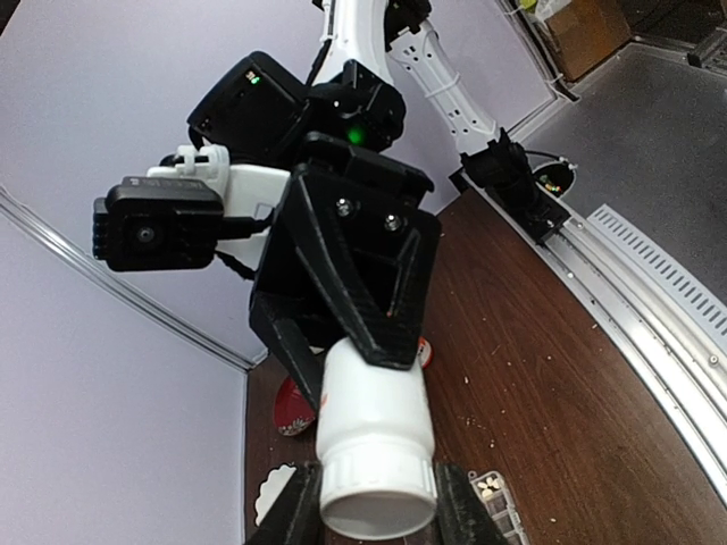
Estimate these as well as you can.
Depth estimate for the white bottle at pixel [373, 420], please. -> 8.9 cm
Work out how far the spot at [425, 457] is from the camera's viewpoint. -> 8.7 cm
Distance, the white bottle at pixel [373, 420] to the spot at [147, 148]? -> 76.1 cm
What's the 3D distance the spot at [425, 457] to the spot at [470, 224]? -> 62.8 cm
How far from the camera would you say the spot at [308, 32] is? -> 56.6 cm
